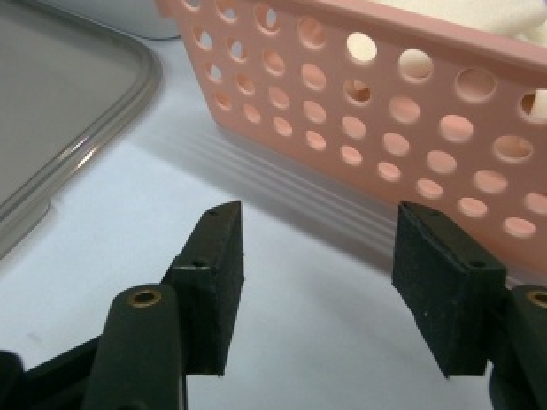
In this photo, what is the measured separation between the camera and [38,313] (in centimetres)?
14.3

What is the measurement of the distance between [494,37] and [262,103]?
0.085m

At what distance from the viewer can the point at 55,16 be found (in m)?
0.243

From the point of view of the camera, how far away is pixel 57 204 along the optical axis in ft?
0.555

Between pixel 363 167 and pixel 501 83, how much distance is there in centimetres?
6.1

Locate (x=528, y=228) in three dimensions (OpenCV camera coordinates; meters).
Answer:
(0.081, 0.008, 0.118)

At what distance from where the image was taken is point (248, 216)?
157 millimetres

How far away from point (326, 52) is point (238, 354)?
0.099 meters

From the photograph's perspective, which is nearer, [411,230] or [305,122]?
[411,230]

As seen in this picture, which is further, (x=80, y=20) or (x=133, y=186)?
(x=80, y=20)

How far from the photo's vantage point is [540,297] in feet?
0.215

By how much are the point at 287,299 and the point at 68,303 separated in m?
0.082

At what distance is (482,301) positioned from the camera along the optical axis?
0.069 m

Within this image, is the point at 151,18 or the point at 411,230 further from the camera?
the point at 151,18

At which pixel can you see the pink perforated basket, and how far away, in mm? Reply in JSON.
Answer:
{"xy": [443, 119], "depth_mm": 104}

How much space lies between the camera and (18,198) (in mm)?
171

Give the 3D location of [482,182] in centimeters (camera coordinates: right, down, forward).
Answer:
(6.3, -0.7, 11.4)

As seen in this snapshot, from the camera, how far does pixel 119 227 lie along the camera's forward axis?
0.526 feet
